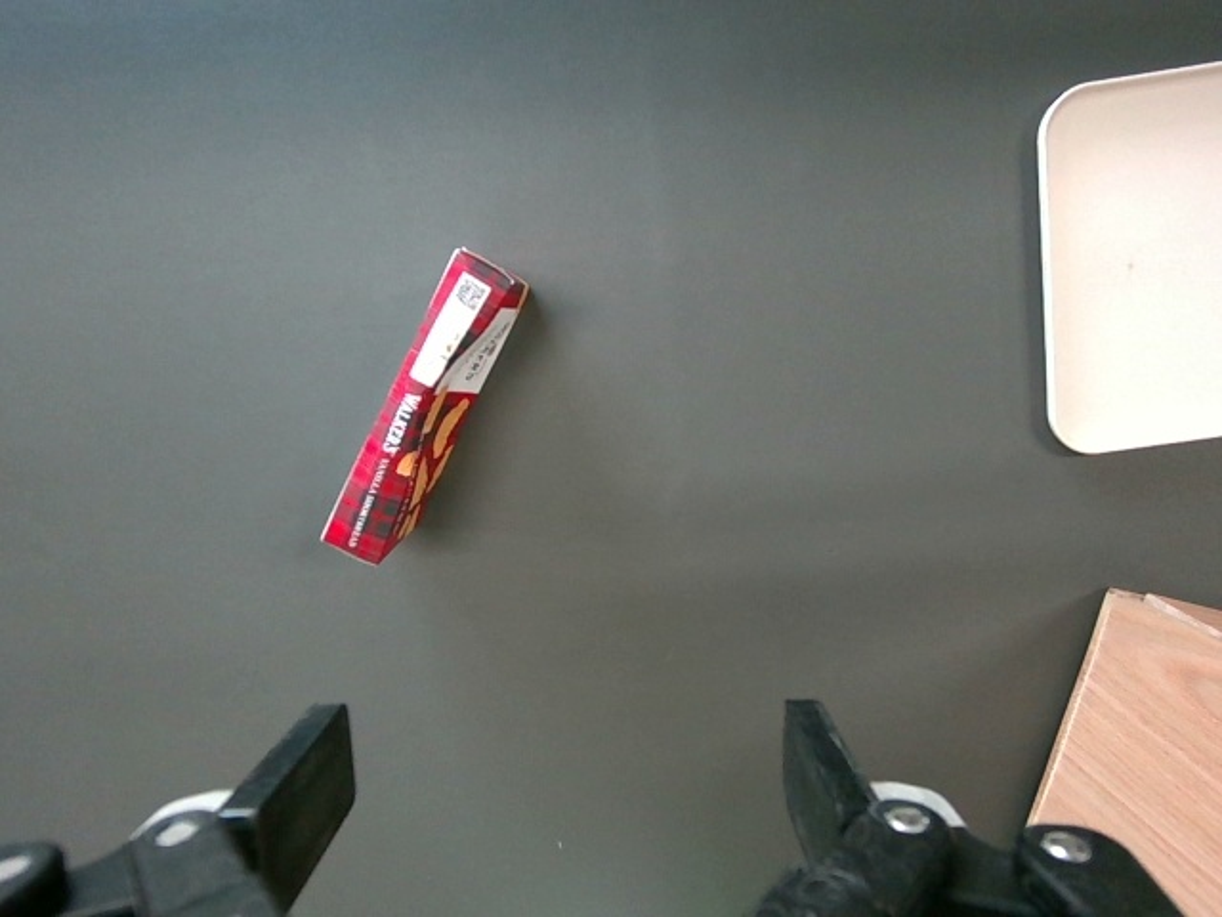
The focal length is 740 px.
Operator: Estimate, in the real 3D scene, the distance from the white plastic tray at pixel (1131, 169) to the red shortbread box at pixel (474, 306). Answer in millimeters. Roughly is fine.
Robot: ~480 mm
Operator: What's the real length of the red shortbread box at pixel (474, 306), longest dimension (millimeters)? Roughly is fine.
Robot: ~210 mm
